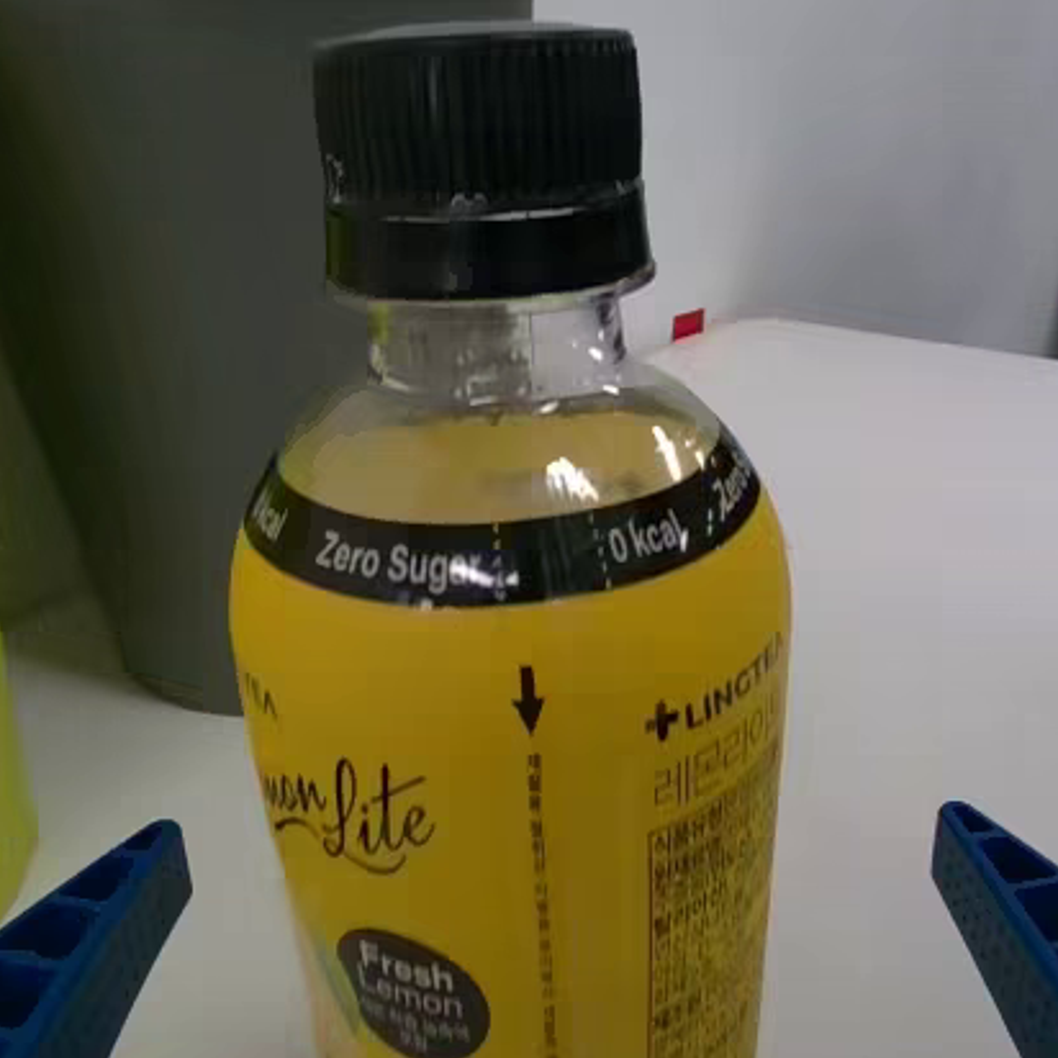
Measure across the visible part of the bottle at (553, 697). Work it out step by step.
Physical size ≈ 5.7 cm
Endpoints: (242, 697), (784, 697)
Apparent size = 784 − 242 = 542 px
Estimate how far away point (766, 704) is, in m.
0.10
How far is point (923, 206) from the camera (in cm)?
103.6
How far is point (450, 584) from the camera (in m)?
0.09
